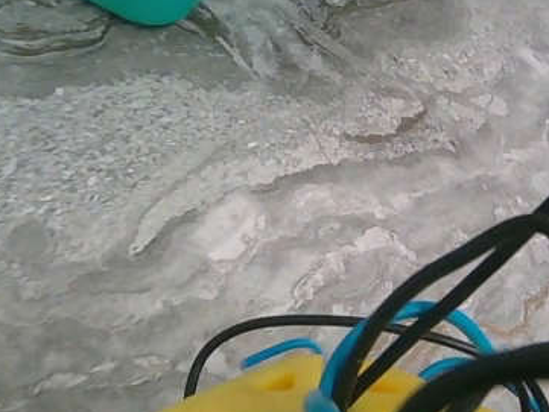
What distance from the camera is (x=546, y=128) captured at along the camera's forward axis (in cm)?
22.9

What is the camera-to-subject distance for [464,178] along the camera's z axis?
0.659 feet

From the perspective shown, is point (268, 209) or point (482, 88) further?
point (482, 88)

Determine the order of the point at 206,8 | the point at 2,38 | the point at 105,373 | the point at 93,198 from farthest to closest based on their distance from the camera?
the point at 206,8 → the point at 2,38 → the point at 93,198 → the point at 105,373

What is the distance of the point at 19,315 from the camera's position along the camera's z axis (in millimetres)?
138

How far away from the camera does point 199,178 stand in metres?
0.172

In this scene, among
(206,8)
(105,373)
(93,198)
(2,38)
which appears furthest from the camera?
(206,8)

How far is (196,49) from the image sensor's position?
20.1cm

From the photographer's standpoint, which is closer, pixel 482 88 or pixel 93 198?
pixel 93 198

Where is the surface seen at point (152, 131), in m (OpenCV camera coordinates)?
(-0.035, -0.022, 0.177)

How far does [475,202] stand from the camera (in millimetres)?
195

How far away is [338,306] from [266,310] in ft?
0.065

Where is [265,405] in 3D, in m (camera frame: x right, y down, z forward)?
(-0.001, 0.025, 0.076)

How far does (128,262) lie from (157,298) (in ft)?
0.040

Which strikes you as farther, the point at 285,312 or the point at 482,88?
the point at 482,88

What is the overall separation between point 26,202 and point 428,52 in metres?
0.162

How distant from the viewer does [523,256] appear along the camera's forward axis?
0.188 m

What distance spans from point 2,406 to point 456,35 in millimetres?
214

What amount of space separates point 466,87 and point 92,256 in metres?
0.156

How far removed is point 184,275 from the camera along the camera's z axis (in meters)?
0.154

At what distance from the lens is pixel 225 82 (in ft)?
0.643

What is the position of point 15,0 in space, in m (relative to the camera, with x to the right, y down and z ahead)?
(-0.083, -0.066, 0.192)

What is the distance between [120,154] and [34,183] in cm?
2.4
